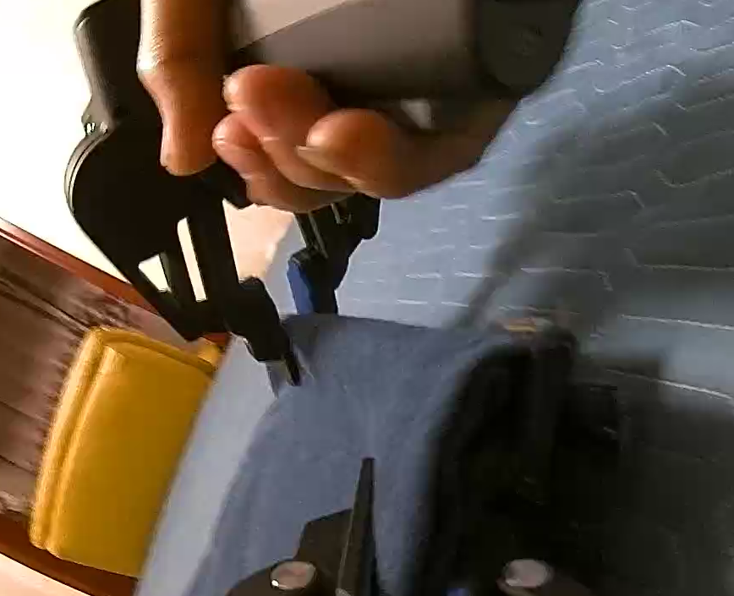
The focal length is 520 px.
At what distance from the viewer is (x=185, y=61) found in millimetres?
109

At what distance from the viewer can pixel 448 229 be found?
1.051ft

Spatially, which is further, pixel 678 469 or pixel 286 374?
pixel 286 374

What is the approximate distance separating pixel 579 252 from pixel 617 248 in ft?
0.07

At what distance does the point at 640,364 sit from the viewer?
12.5 cm

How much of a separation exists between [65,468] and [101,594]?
1.32 meters

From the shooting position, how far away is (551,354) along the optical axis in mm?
129

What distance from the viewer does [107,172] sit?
0.556ft

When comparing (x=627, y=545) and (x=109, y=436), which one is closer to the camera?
(x=627, y=545)

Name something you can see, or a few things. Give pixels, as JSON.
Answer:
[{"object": "pants", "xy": [347, 416]}]

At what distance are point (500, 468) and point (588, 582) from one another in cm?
3.8

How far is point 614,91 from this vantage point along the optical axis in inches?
8.45

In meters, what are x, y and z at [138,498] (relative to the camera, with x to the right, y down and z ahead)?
(-0.804, 0.666, 1.592)

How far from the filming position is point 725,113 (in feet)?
0.45

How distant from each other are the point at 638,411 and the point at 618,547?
0.04m

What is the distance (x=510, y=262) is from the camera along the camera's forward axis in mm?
225

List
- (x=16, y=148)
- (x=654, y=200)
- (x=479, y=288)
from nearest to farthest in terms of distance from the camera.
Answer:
(x=654, y=200) < (x=479, y=288) < (x=16, y=148)

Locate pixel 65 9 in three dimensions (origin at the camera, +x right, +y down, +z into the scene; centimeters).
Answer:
(-119.9, -115.0, 158.0)
